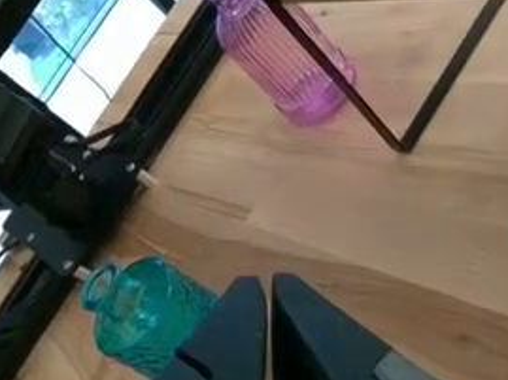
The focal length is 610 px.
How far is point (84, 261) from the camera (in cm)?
57.3
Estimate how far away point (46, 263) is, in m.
0.589
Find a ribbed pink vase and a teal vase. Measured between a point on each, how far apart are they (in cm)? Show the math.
Ribbed pink vase: pixel (259, 44), depth ≈ 42.4 cm
Teal vase: pixel (150, 305), depth ≈ 34.0 cm
Gap in the image plane ≈ 17.9 cm
Depth gap = 42.4 - 34.0 = 8.4 cm
Straight-line distance = sqrt(gap in the image plane^2 + depth gap^2) = sqrt(17.9^2 + 8.4^2) = 19.8 cm
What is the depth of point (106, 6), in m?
3.621
